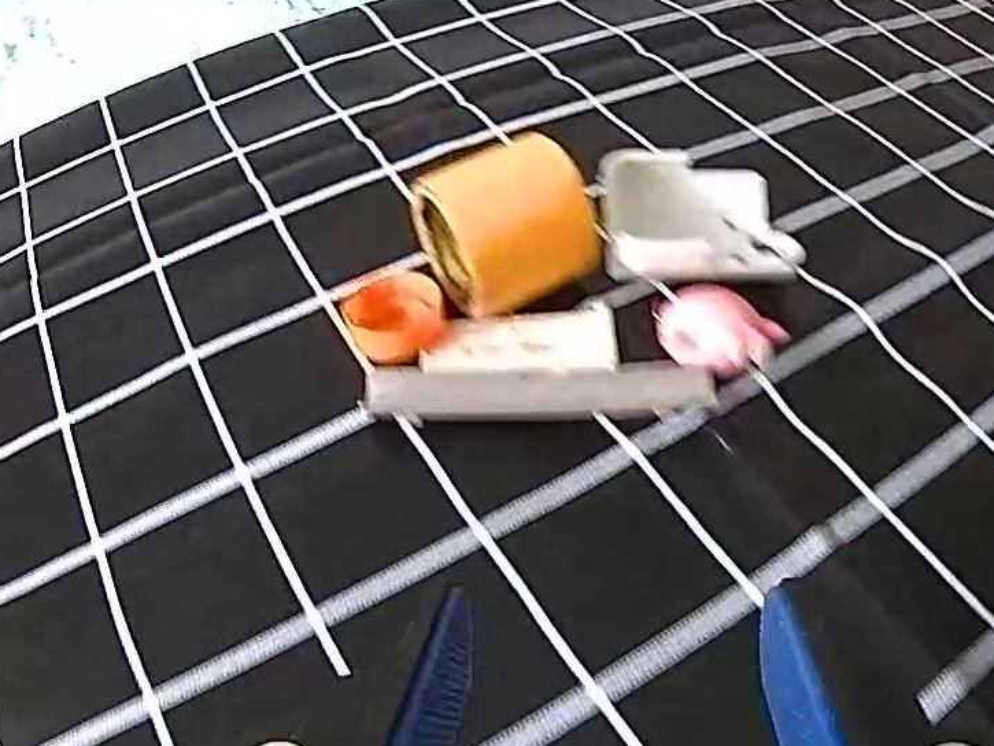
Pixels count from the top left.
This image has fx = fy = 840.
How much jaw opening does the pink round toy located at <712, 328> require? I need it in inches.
1.3

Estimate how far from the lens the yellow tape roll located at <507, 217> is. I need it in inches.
9.0

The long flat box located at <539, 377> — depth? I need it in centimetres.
23.0

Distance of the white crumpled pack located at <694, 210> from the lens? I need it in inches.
11.3

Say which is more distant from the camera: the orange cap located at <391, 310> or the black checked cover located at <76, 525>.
orange cap

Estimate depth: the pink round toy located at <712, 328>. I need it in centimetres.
23.2

